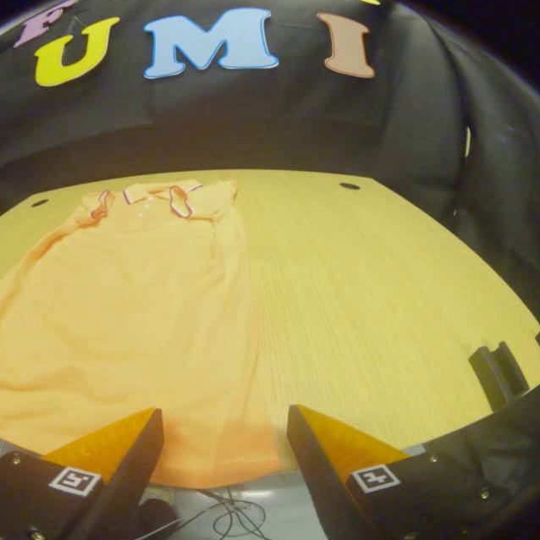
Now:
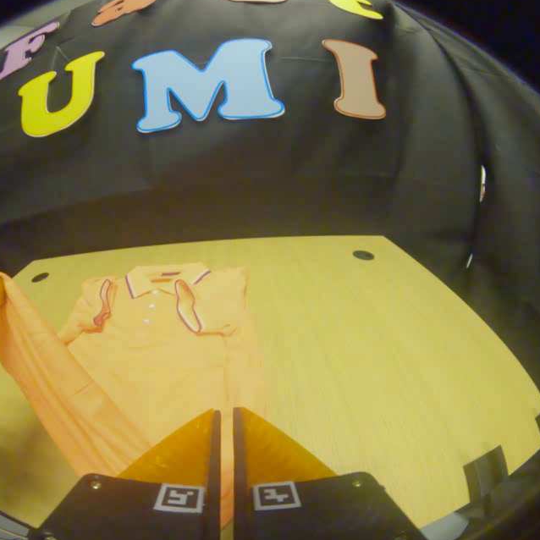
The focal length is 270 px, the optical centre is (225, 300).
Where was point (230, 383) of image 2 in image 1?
[219, 250]
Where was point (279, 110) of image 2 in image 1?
[274, 63]
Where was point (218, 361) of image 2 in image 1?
[207, 238]
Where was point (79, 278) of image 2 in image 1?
[78, 196]
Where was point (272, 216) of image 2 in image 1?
[264, 150]
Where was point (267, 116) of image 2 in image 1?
[262, 67]
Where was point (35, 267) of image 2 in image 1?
[35, 197]
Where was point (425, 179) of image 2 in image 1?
[410, 129]
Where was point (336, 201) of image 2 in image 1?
[324, 142]
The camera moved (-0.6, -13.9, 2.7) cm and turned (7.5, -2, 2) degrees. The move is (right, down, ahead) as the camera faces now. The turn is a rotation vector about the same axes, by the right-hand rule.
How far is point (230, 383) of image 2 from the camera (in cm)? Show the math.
Match in image 1: (219, 250)
Lens distortion: too large to triangulate
Depth by eye: about 31.3 cm
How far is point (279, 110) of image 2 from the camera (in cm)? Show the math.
Match in image 1: (274, 63)
Lens distortion: too large to triangulate
Depth by eye: about 46.8 cm
